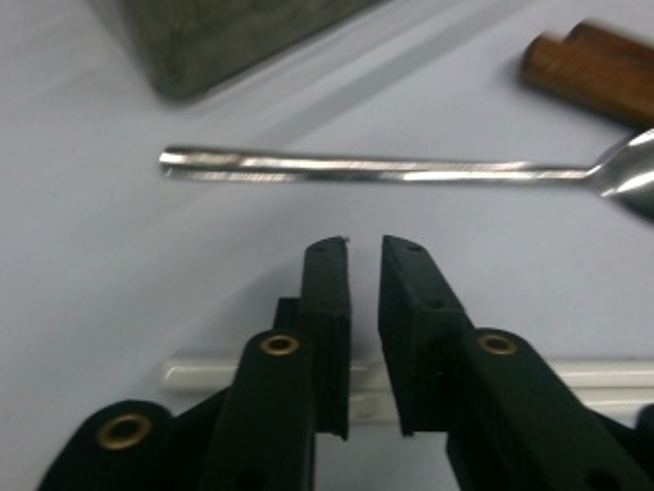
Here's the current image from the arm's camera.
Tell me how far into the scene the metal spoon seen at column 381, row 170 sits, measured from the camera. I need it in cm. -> around 14 cm
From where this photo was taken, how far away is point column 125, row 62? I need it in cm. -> around 15 cm
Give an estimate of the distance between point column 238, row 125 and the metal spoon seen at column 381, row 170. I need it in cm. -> around 5 cm
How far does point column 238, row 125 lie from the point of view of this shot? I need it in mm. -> around 144 mm
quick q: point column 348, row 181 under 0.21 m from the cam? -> yes
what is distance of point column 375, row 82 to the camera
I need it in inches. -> around 6 in
